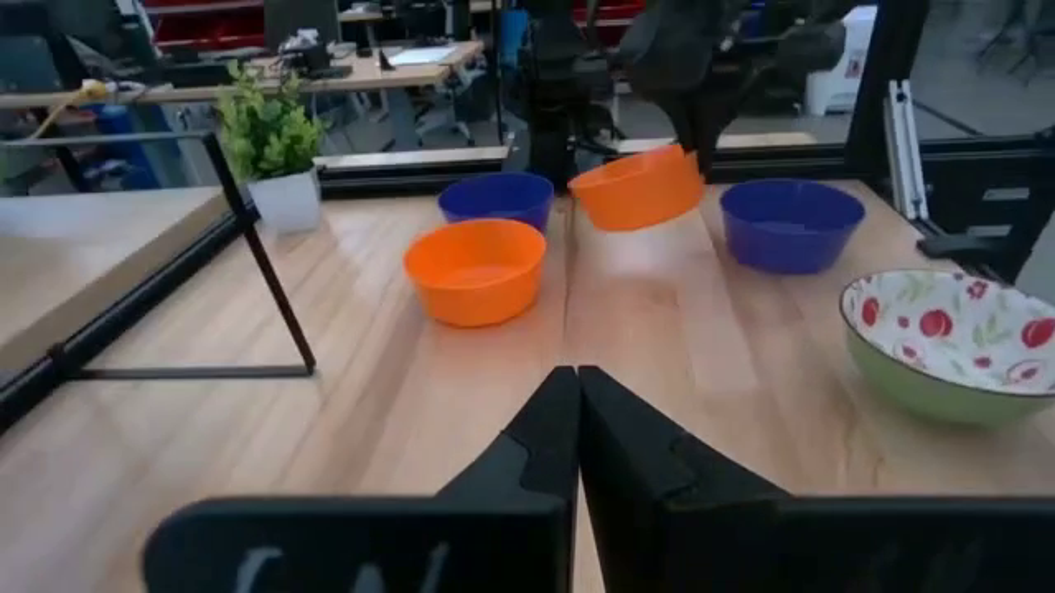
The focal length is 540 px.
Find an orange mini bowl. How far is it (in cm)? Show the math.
Pixel: (473, 262)
Edges: (407, 273), (539, 273)
Apparent span = 539 - 407 = 132 px
Actual span ≈ 11.2 cm
Distance from the camera = focal length * actual span / apparent span = 540 * 11.2 / 132 = 45.8 cm
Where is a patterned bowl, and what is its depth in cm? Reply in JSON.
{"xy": [950, 343], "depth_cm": 34.3}
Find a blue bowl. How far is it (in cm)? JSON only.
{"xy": [764, 206], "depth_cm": 51.6}
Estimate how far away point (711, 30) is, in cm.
33.3
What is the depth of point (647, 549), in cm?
6.3
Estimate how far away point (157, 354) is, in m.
0.44
